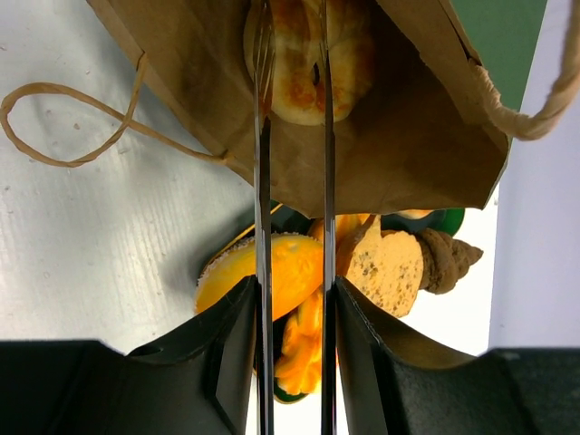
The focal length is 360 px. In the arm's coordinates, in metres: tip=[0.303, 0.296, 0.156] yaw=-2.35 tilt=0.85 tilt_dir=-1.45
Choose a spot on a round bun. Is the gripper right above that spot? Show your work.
Round bun: at (299, 72)
Where the gripper would land: (182, 208)
Error right in the image ≈ 0.059 m
Error up in the image ≈ 0.090 m
Image right, in the arm's axes = (cos(yaw), sin(yaw)) = (cos(-2.35), sin(-2.35)) = (-0.703, -0.711)
Image up, in the arm's axes = (-sin(yaw), cos(yaw)) = (0.711, -0.703)
Move = error right × image right + error up × image up = 0.059 × (-0.703, -0.711) + 0.090 × (0.711, -0.703) = (0.023, -0.105) m
Target = tip + move = (0.303, 0.296) + (0.023, -0.105) = (0.326, 0.191) m
Length of the move = √(0.023² + (-0.105)²) = 0.107 m
Lined up (within 0.02 m)? 0.107 ≥ 0.02, so no
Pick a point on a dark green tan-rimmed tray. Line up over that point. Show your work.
Dark green tan-rimmed tray: at (286, 221)
Where the gripper would land: (182, 208)
Error right in the image ≈ 0.089 m
Error up in the image ≈ -0.022 m
Image right, in the arm's axes = (cos(yaw), sin(yaw)) = (cos(-2.35), sin(-2.35)) = (-0.703, -0.711)
Image up, in the arm's axes = (-sin(yaw), cos(yaw)) = (0.711, -0.703)
Move = error right × image right + error up × image up = 0.089 × (-0.703, -0.711) + (-0.022) × (0.711, -0.703) = (-0.078, -0.048) m
Target = tip + move = (0.303, 0.296) + (-0.078, -0.048) = (0.225, 0.248) m
Length of the move = √((-0.078)² + (-0.048)²) = 0.092 m
Already lined up (within 0.02 m)? 0.092 ≥ 0.02, so no
